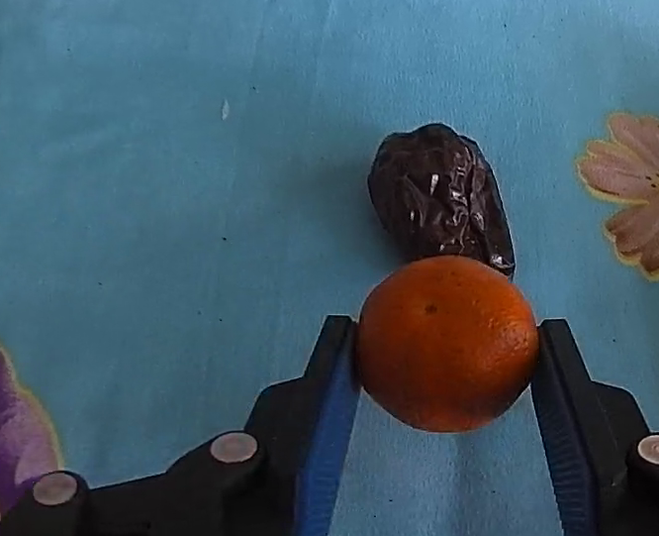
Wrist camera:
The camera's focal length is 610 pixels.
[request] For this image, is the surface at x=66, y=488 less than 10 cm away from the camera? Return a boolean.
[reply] true
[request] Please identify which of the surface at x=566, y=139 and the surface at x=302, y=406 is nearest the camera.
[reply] Between the surface at x=566, y=139 and the surface at x=302, y=406, the one more in the foreground is the surface at x=302, y=406.
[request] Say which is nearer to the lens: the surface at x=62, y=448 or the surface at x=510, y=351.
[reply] Of the two, the surface at x=62, y=448 and the surface at x=510, y=351, the one nearest the camera is the surface at x=510, y=351.
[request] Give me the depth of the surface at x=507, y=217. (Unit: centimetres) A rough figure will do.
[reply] In camera coordinates, the surface at x=507, y=217 has a depth of 19 cm.
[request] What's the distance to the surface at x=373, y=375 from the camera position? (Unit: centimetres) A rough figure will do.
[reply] In camera coordinates, the surface at x=373, y=375 has a depth of 11 cm.
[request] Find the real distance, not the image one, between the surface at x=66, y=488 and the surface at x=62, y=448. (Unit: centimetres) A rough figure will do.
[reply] distance from the surface at x=66, y=488 to the surface at x=62, y=448 is roughly 9 cm
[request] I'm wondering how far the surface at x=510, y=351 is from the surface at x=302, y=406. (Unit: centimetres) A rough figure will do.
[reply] The distance from the surface at x=302, y=406 to the surface at x=510, y=351 is 4 cm.
